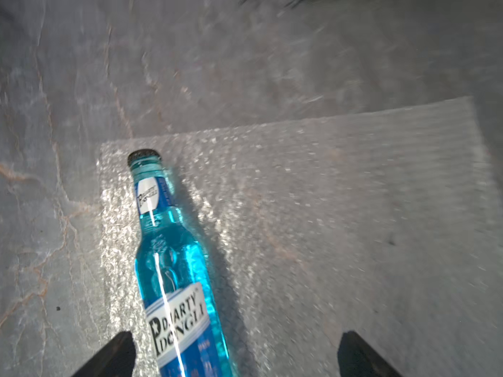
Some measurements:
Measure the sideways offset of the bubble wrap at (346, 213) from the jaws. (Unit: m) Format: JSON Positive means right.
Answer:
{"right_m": 0.114}
